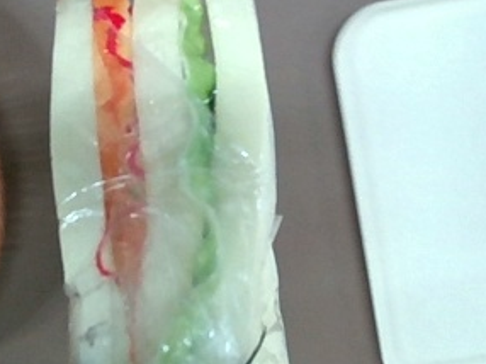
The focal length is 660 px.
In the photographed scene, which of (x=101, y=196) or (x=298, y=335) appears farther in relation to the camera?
(x=298, y=335)

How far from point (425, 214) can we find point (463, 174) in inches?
1.40

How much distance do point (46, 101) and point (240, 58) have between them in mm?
303

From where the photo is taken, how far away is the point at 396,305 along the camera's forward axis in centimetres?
45.1

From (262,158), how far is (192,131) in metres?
0.015

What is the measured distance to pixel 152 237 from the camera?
12.7 cm

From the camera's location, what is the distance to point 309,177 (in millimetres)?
435

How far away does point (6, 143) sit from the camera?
1.424 feet

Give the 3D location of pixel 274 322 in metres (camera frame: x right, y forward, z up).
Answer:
(0.006, 0.138, -0.029)

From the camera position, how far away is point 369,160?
424 mm

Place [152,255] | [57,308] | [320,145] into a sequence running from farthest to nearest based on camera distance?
[57,308] > [320,145] > [152,255]

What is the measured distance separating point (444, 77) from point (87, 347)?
1.114ft

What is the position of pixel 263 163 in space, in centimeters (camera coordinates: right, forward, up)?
(0.4, 13.6, 0.4)

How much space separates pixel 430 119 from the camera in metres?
0.417

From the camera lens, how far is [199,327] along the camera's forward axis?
0.404 ft

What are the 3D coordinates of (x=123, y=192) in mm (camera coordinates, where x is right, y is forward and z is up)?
(-24, 130, -2)

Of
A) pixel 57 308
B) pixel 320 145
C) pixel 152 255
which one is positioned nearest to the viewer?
pixel 152 255

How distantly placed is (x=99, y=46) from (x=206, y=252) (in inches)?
2.00

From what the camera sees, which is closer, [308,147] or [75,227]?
[75,227]

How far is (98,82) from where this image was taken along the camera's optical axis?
0.137 m

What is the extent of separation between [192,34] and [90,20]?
0.023 metres

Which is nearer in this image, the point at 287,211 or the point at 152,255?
the point at 152,255

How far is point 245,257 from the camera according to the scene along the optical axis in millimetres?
130
